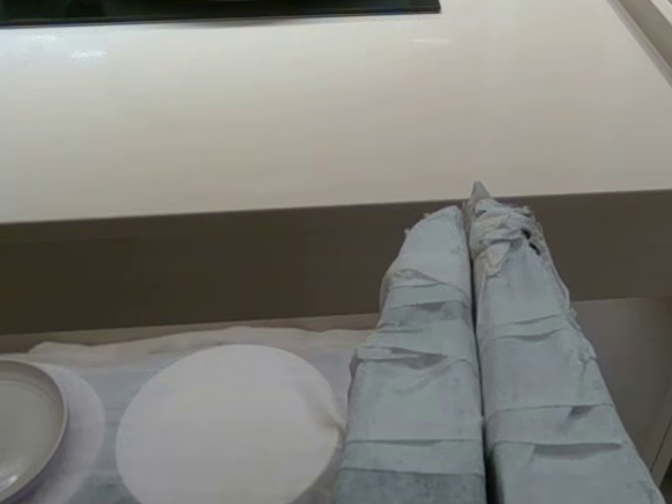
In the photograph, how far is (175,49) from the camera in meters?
0.606

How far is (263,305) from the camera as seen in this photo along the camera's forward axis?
1.616 ft

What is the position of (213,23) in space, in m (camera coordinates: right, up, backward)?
(-0.100, 0.191, -0.642)

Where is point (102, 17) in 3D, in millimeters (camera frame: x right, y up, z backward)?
(-195, 197, -655)

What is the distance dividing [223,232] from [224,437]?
1.399ft

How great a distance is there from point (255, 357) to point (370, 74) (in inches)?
17.64

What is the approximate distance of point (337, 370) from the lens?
2.865 feet

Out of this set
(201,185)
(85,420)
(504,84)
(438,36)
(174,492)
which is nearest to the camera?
(201,185)

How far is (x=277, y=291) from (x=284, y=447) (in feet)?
1.200

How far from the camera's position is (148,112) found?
531 mm

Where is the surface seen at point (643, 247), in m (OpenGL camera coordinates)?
(0.201, 0.003, -0.471)

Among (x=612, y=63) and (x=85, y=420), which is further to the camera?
(x=85, y=420)

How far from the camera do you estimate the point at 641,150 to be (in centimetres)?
46.9

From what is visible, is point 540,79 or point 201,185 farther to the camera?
point 540,79

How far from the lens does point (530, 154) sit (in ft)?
1.545

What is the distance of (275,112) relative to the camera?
52.3cm

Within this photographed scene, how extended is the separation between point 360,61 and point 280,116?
9.6 cm

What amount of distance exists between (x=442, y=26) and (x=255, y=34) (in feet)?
0.506

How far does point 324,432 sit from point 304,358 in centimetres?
11.7

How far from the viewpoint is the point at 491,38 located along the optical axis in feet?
1.968

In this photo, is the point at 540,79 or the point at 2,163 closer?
the point at 2,163

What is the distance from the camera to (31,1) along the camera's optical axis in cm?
68.6

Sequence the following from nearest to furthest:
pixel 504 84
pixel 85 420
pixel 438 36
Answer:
pixel 504 84 → pixel 438 36 → pixel 85 420
